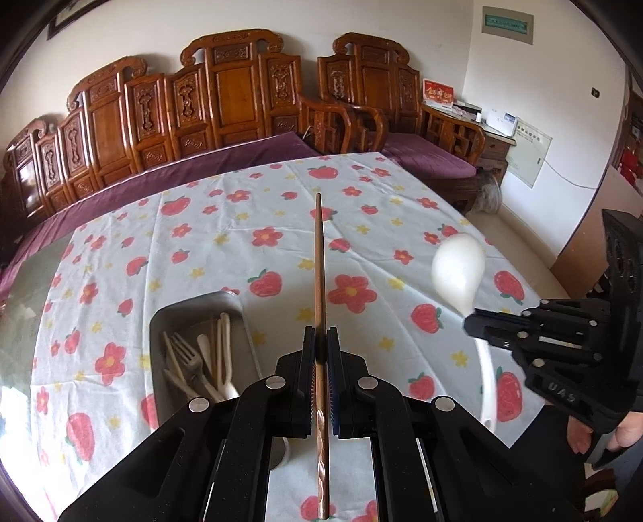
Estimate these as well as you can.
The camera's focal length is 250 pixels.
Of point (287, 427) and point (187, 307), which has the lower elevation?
point (187, 307)
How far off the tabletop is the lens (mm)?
about 284mm
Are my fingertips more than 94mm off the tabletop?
yes
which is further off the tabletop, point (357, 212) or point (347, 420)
point (347, 420)
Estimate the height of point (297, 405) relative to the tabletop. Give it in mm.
about 200mm
